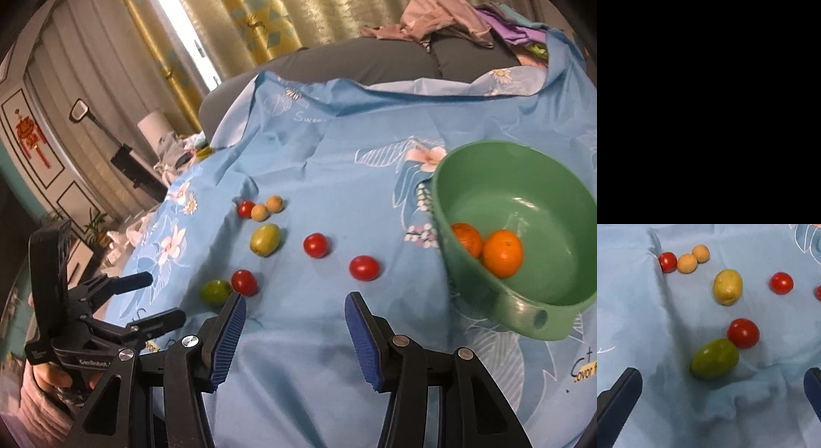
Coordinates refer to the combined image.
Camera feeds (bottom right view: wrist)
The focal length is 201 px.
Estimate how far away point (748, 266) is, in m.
0.282
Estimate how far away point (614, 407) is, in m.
0.070
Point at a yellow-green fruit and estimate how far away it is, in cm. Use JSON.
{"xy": [728, 286], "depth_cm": 21.9}
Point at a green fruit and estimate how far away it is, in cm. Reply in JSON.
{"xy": [714, 357], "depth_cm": 16.8}
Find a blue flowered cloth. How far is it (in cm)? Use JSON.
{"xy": [627, 312], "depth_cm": 21.5}
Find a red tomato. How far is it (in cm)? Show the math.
Pixel: (743, 332)
Endpoints: (731, 322), (755, 344)
Apparent size = sqrt((755 - 731)^2 + (344 - 322)^2) = 33 px
Physical size: about 3.2 cm
Depth = focal length * physical size / apparent size = 201 * 3.2 / 33 = 19.5 cm
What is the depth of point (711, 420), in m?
0.133
